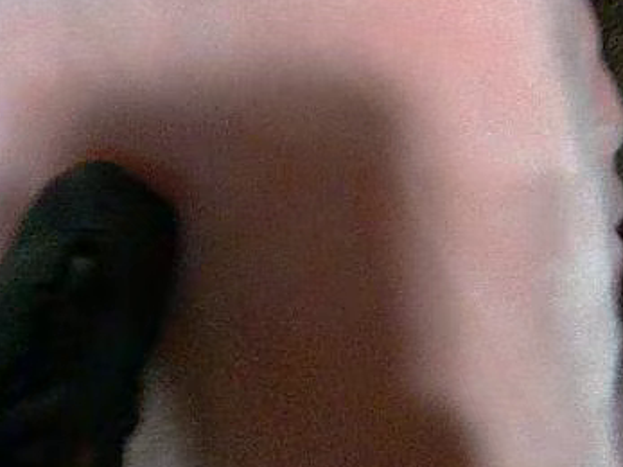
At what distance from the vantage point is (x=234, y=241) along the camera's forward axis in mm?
94

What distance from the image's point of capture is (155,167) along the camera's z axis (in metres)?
0.095

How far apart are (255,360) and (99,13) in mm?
49

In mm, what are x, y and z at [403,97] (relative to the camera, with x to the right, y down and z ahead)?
(11, -16, 86)

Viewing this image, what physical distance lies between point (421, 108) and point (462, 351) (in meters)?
0.030

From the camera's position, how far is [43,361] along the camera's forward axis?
0.221 feet

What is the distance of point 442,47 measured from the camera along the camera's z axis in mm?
83

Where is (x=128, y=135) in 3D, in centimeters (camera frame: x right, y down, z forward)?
(-2.4, -1.3, 9.5)

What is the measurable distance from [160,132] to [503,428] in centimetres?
5.6

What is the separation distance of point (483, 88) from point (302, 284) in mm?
33

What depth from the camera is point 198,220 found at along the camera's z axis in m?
0.094

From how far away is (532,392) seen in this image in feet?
0.289

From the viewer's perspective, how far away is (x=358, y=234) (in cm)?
9.0

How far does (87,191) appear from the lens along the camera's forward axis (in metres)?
0.087

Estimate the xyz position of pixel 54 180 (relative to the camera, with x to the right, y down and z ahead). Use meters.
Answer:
(-0.031, -0.006, 0.089)

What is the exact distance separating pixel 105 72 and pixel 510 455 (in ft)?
0.227

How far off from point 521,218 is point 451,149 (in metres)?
0.012

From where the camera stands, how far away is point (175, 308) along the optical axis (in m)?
0.096
